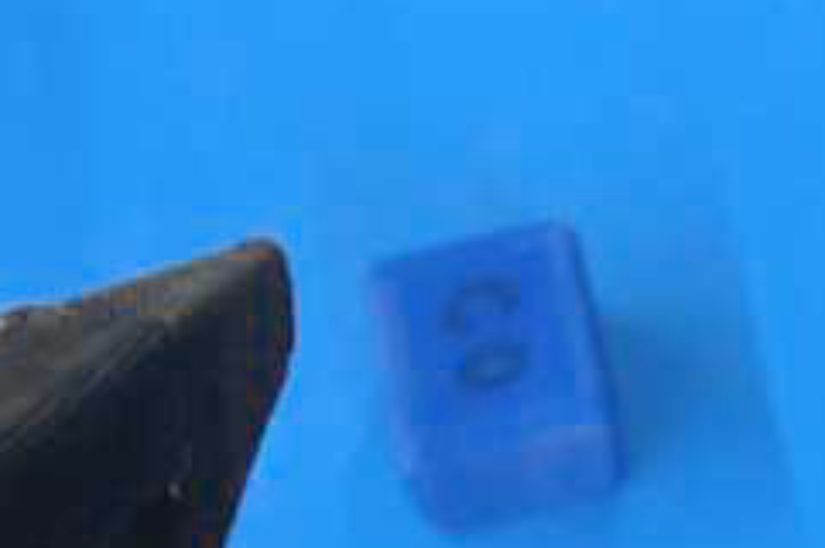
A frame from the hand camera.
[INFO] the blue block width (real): 3.7 cm
